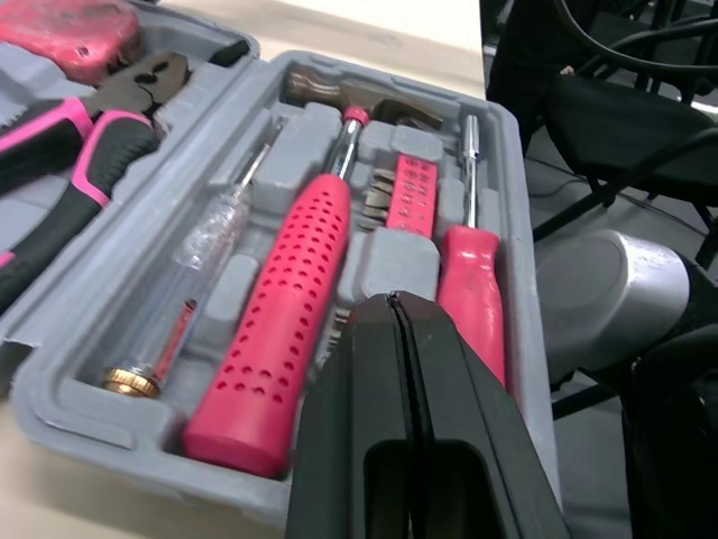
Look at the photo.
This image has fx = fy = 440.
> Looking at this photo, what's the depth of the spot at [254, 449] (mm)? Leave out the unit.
88
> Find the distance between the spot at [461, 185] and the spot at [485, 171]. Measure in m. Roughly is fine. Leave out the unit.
0.02
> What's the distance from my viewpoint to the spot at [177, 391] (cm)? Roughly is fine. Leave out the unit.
10
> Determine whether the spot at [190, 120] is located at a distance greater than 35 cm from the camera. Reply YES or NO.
NO
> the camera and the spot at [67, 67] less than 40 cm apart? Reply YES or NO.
YES
